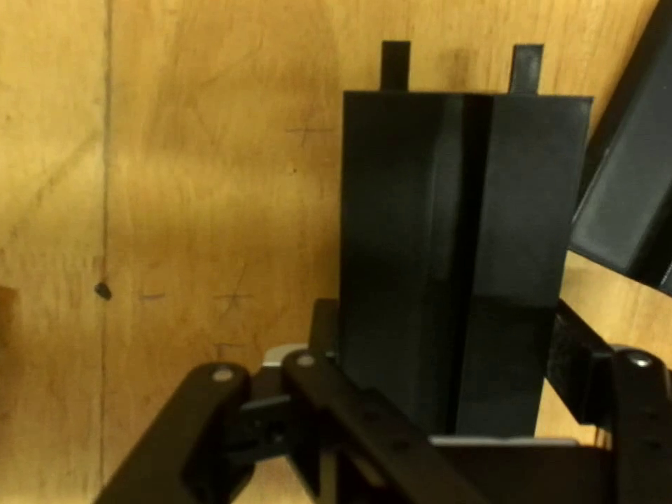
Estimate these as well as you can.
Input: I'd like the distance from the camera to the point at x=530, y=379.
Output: Approximately 14.7 centimetres.
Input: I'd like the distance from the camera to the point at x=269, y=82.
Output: Approximately 16.7 centimetres.
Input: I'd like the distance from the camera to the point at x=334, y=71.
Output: Approximately 16.7 centimetres.
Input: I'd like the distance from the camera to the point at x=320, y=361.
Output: Approximately 12.0 centimetres.
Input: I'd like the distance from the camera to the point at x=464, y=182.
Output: Approximately 13.2 centimetres.
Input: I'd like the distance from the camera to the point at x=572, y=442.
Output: Approximately 9.6 centimetres.
